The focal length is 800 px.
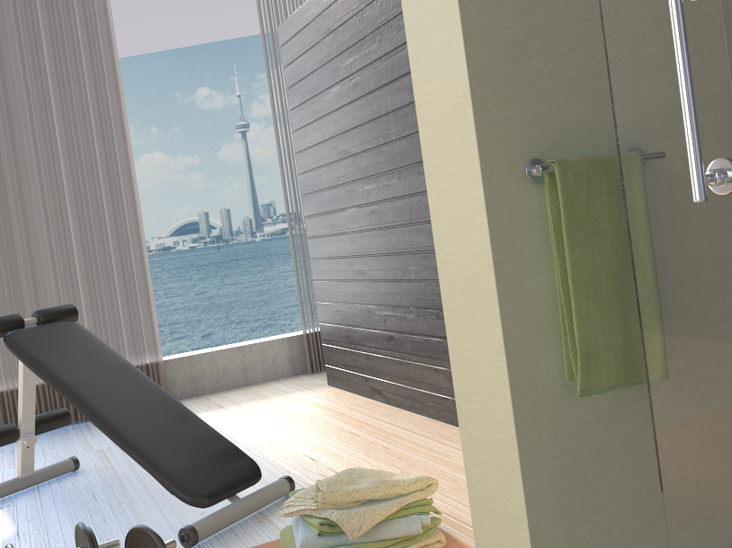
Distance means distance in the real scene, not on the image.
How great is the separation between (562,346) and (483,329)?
0.15m

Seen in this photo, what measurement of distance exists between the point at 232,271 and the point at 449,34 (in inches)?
1326

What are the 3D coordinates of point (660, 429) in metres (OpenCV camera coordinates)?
(0.42, 0.22, 1.16)

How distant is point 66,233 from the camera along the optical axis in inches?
180

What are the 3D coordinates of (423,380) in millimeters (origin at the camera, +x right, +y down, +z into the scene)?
(259, 484, 3648)

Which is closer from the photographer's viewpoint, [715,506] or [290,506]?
[715,506]

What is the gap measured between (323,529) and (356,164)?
7.28 ft

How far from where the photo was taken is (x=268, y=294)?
34511 millimetres

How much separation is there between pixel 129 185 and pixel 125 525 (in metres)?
2.53

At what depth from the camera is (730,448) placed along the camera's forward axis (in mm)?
1050

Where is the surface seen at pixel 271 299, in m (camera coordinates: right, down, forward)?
(-4.12, 1.11, 34.52)

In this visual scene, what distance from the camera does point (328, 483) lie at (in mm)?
2172

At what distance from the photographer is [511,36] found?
57.0 inches

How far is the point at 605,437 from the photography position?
5.02 ft

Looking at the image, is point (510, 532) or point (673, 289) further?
point (510, 532)

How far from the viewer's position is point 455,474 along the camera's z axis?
280 cm

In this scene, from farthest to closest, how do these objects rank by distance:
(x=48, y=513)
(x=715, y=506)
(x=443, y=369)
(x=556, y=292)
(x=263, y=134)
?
1. (x=263, y=134)
2. (x=443, y=369)
3. (x=48, y=513)
4. (x=556, y=292)
5. (x=715, y=506)

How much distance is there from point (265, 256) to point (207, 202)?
11.4 feet

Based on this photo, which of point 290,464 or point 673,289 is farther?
point 290,464

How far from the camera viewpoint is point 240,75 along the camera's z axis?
33963mm

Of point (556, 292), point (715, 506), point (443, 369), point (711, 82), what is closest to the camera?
point (711, 82)

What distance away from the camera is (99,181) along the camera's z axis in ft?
15.4

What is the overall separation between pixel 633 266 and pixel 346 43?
2.95 m
